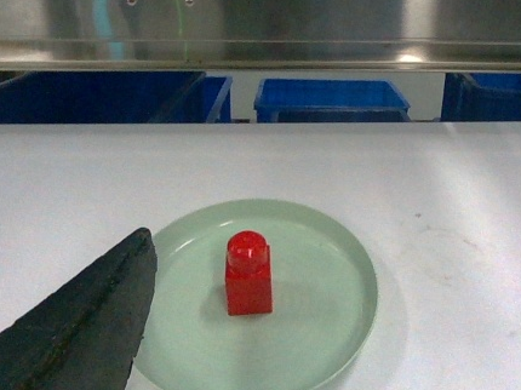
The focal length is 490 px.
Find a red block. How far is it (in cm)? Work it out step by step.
Position in the image: (247, 265)
Opposite edges: (245, 231), (250, 314)
Size in pixels = √((250 − 245)² + (314 − 231)²) = 83 px
Real size ≈ 5.8 cm
Distance = focal length × real size / size in pixels = 490 × 5.8 / 83 = 34.2 cm
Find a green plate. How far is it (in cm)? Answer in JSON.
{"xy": [215, 360], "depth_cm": 30.8}
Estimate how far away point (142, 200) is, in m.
0.45
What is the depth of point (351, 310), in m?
0.34
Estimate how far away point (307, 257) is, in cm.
38.7
